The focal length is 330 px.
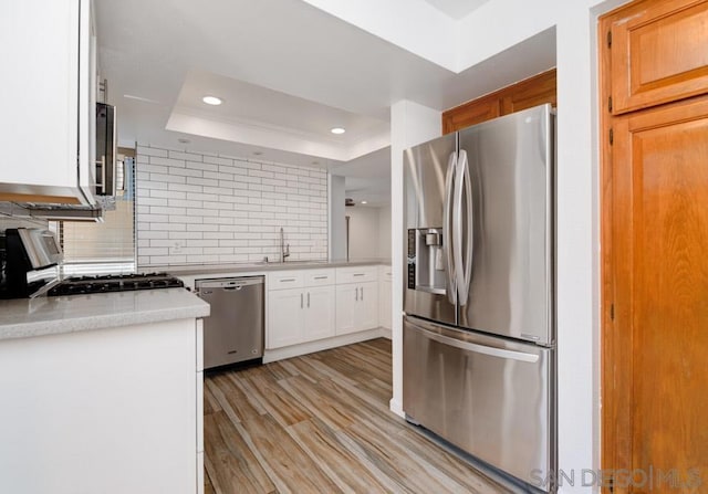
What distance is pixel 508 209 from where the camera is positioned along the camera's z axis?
63.4 inches

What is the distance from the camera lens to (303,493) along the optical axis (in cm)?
157

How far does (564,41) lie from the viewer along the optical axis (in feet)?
4.98

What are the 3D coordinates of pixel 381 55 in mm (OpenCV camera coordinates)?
(147, -1041, 1803)

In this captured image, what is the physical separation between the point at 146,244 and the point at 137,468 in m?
2.66

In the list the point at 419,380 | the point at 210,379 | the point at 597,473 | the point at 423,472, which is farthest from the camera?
the point at 210,379

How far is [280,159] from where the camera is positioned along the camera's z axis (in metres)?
4.04

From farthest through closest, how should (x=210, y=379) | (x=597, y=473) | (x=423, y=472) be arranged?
1. (x=210, y=379)
2. (x=423, y=472)
3. (x=597, y=473)

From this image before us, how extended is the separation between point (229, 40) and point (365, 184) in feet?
13.6

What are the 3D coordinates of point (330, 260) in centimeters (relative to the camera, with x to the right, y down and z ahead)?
(-33, 18, 456)

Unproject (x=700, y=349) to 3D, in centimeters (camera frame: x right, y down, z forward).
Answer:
(127, 38, 121)

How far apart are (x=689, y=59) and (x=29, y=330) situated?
2395 mm

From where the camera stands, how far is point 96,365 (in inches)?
43.1

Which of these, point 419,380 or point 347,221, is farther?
point 347,221

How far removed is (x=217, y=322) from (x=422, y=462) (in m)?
2.05

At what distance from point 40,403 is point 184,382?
0.40 meters

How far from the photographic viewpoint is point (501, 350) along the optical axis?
162 cm

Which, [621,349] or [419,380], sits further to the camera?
[419,380]

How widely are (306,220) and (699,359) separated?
150 inches

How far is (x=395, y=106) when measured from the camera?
240 centimetres

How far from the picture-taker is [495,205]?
1.66 m

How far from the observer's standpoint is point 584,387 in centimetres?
144

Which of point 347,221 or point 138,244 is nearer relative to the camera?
point 138,244
